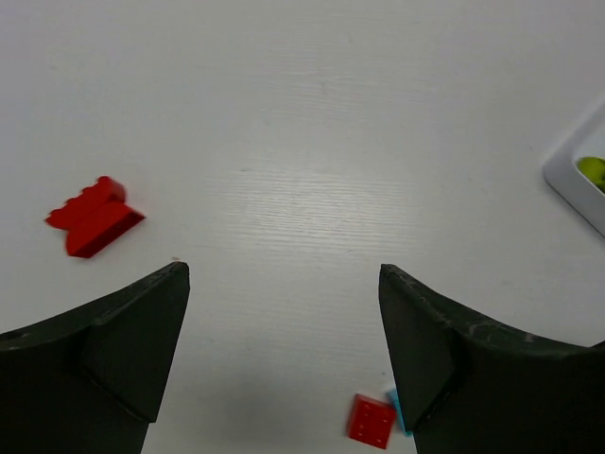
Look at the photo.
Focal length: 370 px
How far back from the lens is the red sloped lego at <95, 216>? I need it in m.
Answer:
about 0.305 m
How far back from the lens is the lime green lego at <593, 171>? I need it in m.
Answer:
about 0.333 m
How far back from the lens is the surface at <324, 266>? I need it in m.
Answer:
about 0.336 m
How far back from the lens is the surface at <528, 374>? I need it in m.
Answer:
about 0.059 m
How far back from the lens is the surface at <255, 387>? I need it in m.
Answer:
about 0.319 m
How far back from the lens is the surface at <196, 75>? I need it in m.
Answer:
about 0.360 m
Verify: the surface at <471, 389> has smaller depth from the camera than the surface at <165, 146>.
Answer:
yes
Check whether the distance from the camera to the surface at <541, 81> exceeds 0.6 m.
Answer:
no
